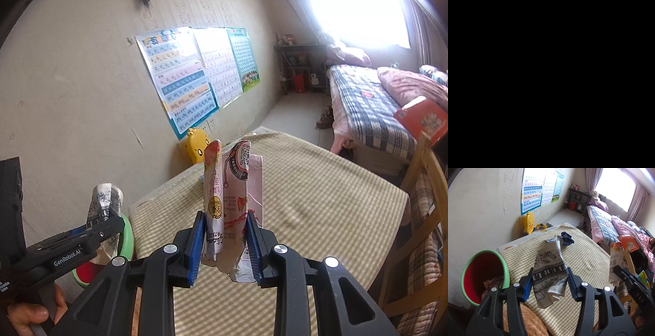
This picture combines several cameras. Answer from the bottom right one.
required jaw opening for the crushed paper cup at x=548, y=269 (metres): 0.046
